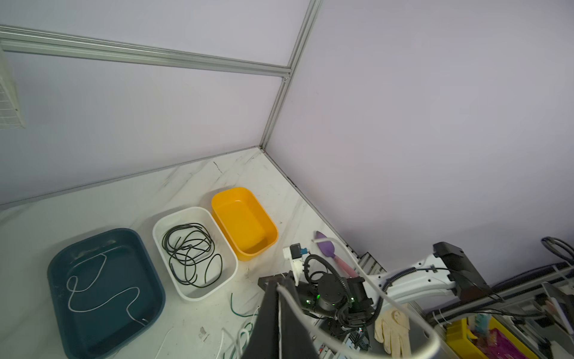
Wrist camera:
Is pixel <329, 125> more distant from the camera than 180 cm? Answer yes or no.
no
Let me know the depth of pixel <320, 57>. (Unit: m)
Maybe 0.799 m.
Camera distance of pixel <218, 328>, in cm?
Looks like 51.0 cm.
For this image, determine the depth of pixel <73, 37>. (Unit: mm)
415 mm from the camera.
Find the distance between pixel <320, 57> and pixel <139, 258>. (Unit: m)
roughly 0.872 m
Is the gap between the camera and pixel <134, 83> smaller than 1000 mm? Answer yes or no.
yes
